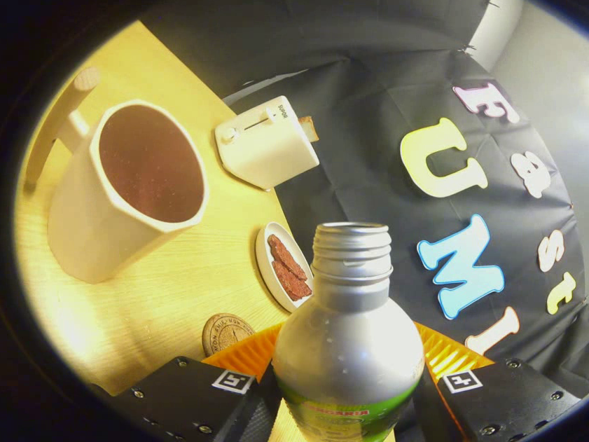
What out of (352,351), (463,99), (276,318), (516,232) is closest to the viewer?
(352,351)

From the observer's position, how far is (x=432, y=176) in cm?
65.7

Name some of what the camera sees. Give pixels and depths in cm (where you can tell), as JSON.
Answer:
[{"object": "table", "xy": [176, 293], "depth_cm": 16.1}, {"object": "bottle", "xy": [348, 349], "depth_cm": 6.6}, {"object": "small white plate", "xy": [265, 262], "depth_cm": 31.7}, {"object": "white toaster", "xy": [266, 143], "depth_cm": 38.5}, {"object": "coaster", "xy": [226, 333], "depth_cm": 17.7}, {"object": "cup", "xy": [122, 188]}]

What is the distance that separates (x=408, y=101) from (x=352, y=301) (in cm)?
96.5

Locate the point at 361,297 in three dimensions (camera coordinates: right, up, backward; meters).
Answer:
(0.022, -0.031, -0.074)

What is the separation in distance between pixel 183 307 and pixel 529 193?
112.8 cm

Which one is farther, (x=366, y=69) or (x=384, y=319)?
(x=366, y=69)

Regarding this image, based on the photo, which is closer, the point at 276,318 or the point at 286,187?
the point at 276,318

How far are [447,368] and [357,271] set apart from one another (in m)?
0.07

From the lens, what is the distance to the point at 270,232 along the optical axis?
42.2 centimetres

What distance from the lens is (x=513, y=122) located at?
23.92 inches

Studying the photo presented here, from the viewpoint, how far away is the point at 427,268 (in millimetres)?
618

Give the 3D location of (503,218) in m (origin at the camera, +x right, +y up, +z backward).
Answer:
(0.747, 0.025, -0.577)

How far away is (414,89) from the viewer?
28.47 inches

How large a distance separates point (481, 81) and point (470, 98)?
0.816ft

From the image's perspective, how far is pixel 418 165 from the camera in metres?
0.67

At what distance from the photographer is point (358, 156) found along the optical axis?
0.72m

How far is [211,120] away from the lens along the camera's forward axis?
0.48 m
